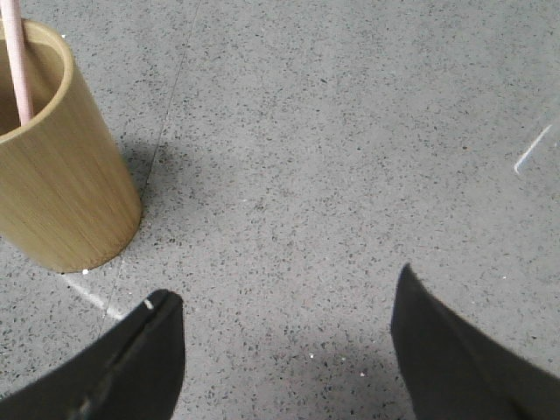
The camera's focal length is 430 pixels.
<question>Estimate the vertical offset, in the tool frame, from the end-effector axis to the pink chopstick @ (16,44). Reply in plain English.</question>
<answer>The gripper's vertical error to the pink chopstick @ (16,44), expressed in its own frame, is 6.8 cm up.</answer>
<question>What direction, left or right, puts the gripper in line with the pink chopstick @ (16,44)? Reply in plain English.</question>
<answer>From the hand's current position, the pink chopstick @ (16,44) is to the left.</answer>
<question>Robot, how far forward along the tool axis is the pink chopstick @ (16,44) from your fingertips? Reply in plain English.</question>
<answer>Counting only the direction the gripper points, the pink chopstick @ (16,44) is ahead of the jaw tips by 11.7 cm.</answer>
